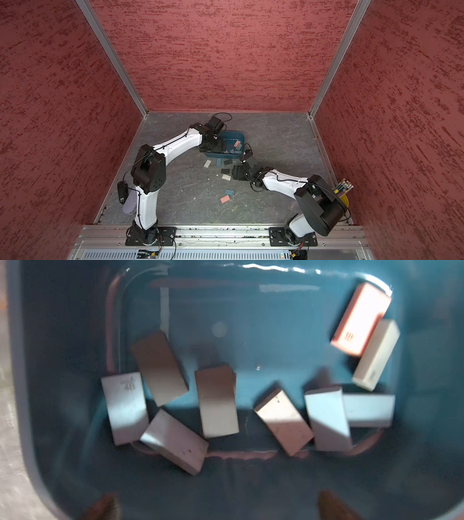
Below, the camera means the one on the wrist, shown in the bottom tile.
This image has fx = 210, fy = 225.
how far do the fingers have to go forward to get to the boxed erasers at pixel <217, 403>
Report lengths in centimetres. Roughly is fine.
6 cm

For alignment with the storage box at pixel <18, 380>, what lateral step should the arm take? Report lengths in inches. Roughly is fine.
3 in to the left

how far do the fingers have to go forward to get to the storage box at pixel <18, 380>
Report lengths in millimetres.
16 mm

